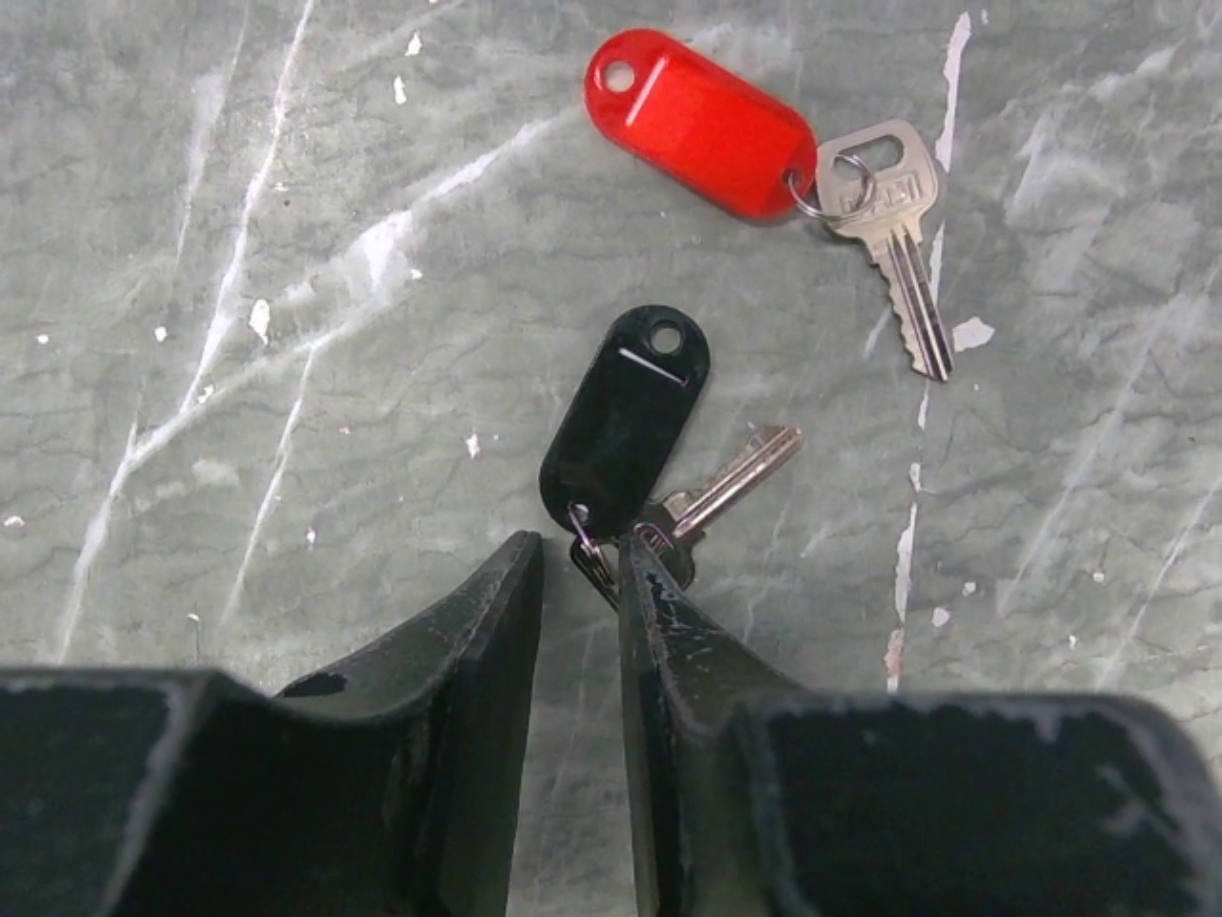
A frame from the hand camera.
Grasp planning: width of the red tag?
2.2 centimetres or so.

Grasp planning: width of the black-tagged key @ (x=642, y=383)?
2.2 centimetres or so.

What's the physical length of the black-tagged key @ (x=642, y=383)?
About 4.9 centimetres, I think.

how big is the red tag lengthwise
around 4.9 centimetres

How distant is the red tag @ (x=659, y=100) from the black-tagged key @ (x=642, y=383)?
Straight line: 5.5 centimetres.

